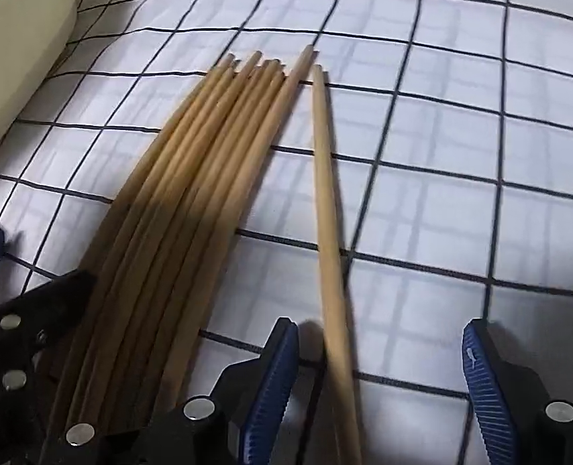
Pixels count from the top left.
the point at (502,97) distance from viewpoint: 15.7 cm
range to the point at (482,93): 16.0 cm
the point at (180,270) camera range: 14.7 cm
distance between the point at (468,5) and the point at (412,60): 5.3 cm
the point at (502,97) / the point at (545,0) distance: 7.1 cm
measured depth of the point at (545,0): 15.7 cm
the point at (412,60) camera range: 17.7 cm
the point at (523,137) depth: 14.5 cm
